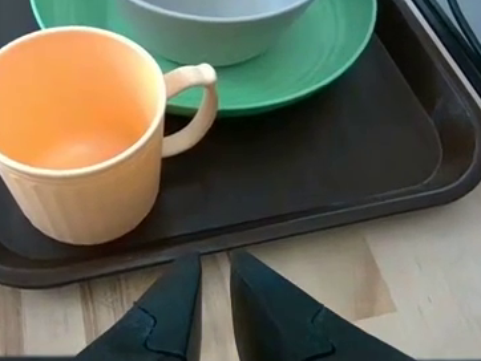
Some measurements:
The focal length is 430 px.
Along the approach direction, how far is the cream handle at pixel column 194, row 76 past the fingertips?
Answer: The approach-axis offset between the TCP and the cream handle at pixel column 194, row 76 is 128 mm.
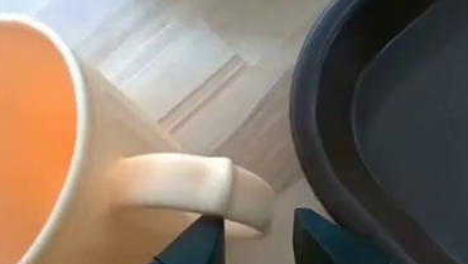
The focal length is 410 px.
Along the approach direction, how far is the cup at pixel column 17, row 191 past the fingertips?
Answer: The approach-axis offset between the TCP and the cup at pixel column 17, row 191 is 43 mm.
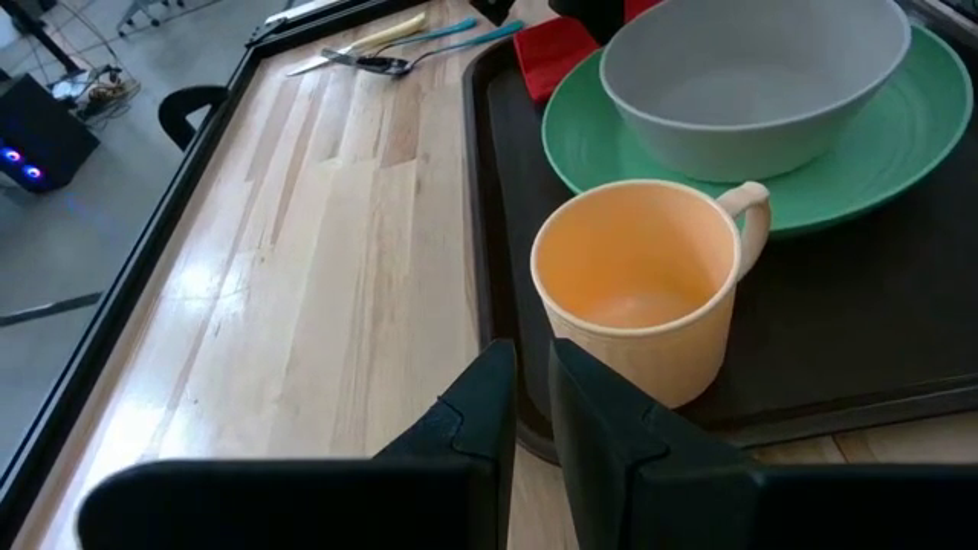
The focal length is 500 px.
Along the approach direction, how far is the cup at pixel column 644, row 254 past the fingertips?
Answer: The approach-axis offset between the TCP and the cup at pixel column 644, row 254 is 154 mm.
